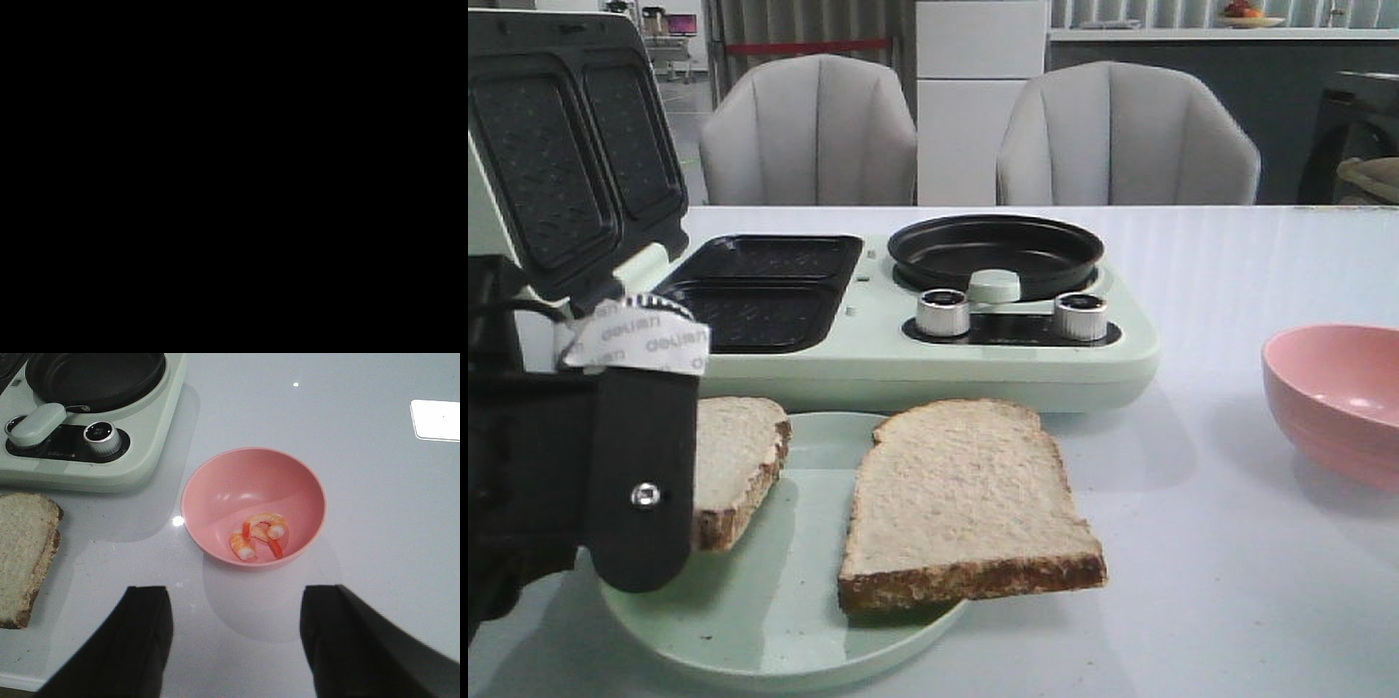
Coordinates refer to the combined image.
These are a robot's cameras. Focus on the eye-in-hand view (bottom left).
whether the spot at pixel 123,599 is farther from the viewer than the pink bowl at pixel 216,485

No

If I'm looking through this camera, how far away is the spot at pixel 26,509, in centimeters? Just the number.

36.2

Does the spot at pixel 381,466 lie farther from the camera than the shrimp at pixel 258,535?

Yes

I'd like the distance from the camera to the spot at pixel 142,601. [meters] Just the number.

0.099

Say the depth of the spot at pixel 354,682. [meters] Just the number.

0.076

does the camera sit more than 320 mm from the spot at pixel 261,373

Yes

